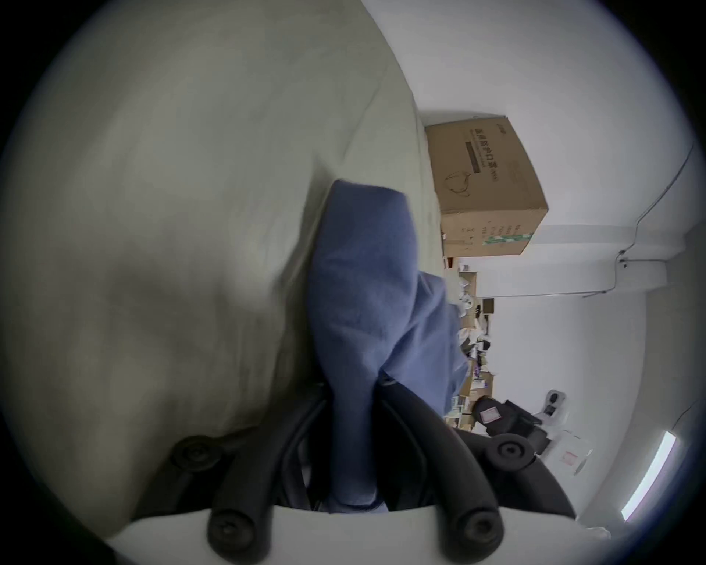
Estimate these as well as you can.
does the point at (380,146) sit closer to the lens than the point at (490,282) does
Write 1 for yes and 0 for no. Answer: 1
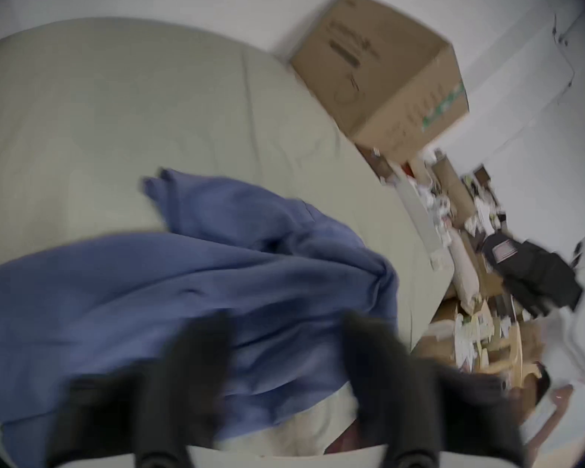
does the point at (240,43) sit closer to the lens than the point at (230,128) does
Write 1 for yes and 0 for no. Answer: 0
